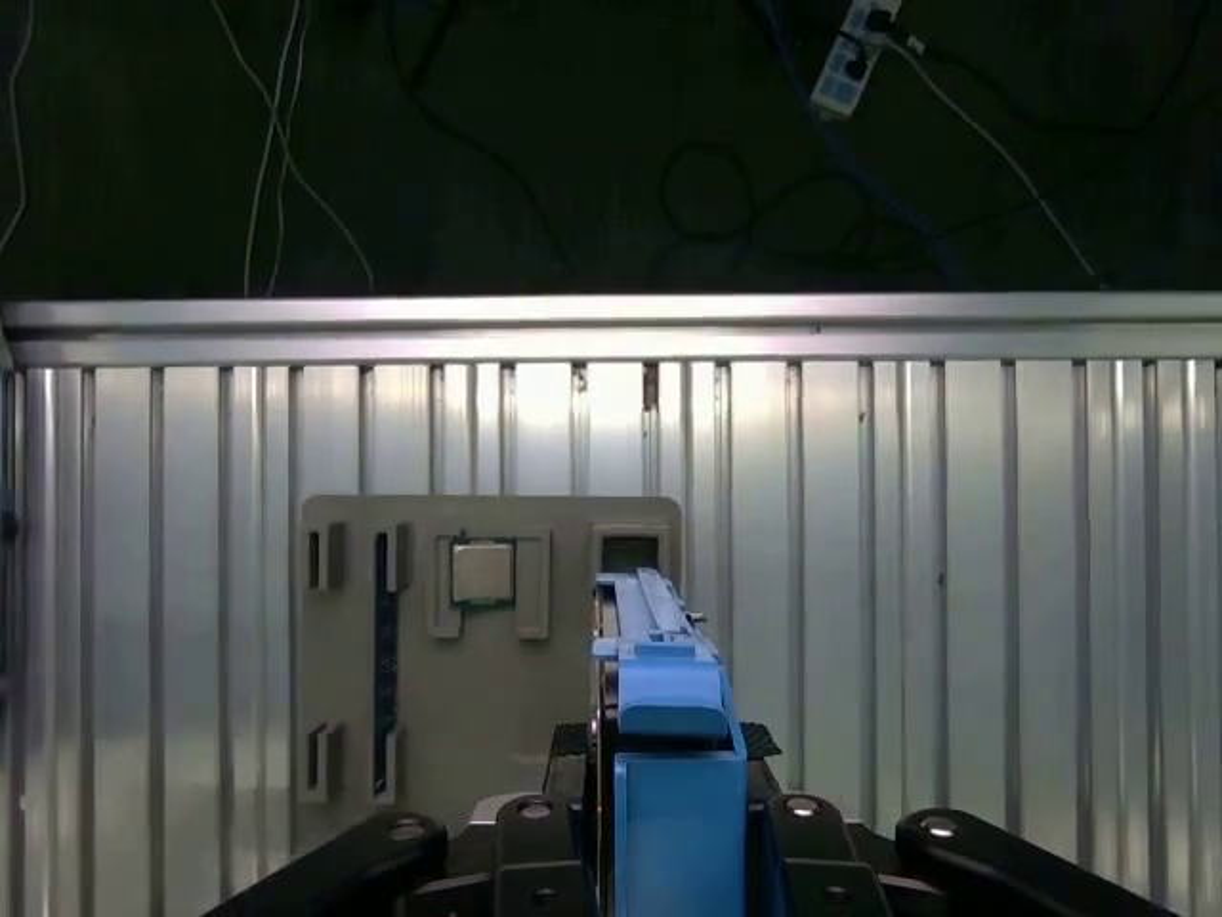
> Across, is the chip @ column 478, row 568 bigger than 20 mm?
yes
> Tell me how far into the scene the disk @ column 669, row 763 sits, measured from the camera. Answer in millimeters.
approximately 121 mm
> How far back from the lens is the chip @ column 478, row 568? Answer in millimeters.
approximately 405 mm
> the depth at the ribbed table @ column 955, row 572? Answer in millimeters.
approximately 421 mm
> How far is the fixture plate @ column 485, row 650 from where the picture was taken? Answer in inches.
approximately 16.3 in
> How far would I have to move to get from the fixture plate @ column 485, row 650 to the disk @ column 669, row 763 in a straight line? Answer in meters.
approximately 0.306 m
